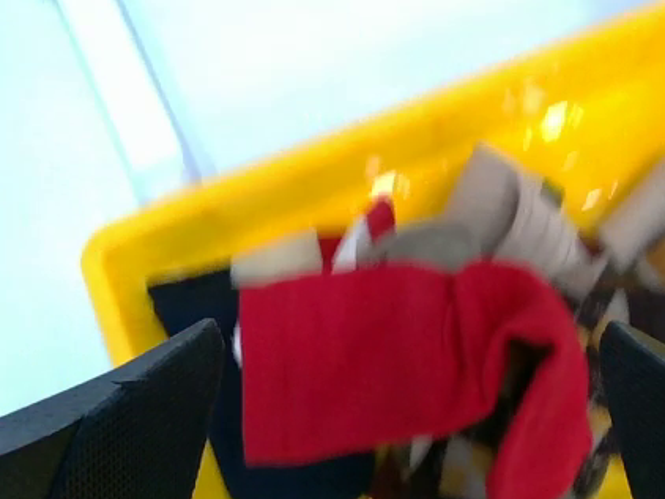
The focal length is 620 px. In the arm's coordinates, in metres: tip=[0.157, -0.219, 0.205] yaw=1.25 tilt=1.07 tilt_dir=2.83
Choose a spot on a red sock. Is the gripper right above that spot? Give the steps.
Red sock: pixel (364, 359)
Spot straight below the gripper: (415, 361)
Error right in the image ≈ -0.020 m
Error up in the image ≈ 0.001 m
Image right, in the arm's axes = (cos(yaw), sin(yaw)) = (cos(1.25), sin(1.25)) = (0.315, 0.949)
Image up, in the arm's axes = (-sin(yaw), cos(yaw)) = (-0.949, 0.315)
Move = error right * image right + error up * image up = -0.020 * (0.315, 0.949) + 0.001 * (-0.949, 0.315) = (-0.007, -0.019) m
Goal = tip + move = (0.157, -0.219) + (-0.007, -0.019) = (0.150, -0.238) m
Length of the move = sqrt((-0.007)^2 + (-0.019)^2) = 0.02025 m
Lined up (within 0.02 m)? 0.02025 >= 0.02, so no
